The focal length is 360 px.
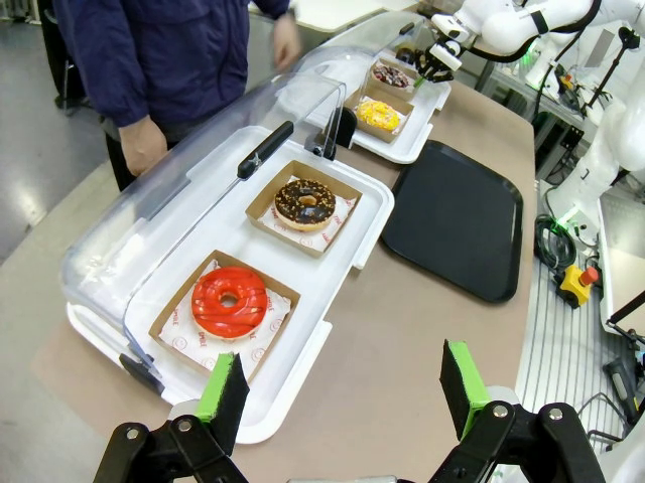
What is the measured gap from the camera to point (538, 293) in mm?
764

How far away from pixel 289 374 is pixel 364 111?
1.818ft

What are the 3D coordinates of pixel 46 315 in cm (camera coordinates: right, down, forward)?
(-121.0, 23.5, 121.5)

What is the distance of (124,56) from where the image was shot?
0.434m

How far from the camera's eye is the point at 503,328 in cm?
52.7

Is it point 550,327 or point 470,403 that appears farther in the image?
point 550,327

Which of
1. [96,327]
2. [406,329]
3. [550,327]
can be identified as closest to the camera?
[96,327]

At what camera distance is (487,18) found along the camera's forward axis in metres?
0.652

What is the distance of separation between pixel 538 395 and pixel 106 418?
0.734 meters

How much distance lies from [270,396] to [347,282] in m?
0.199

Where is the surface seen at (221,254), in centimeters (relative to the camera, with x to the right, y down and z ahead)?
(-14.3, -0.8, 46.5)

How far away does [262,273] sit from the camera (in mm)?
461

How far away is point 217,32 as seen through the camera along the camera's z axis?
55.2 cm

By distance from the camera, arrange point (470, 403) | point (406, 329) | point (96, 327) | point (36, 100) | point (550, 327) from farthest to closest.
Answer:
point (36, 100)
point (550, 327)
point (406, 329)
point (96, 327)
point (470, 403)

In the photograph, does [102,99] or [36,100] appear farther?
[36,100]

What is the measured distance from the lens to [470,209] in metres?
0.656

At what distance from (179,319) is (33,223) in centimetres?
165.6

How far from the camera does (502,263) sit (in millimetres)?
600

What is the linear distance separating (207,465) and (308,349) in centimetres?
34.8

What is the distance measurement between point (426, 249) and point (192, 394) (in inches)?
16.22

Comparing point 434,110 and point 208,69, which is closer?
point 208,69

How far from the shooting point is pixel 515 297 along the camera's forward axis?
56.8cm

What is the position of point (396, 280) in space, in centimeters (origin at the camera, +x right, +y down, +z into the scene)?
(10.0, 3.0, 53.9)
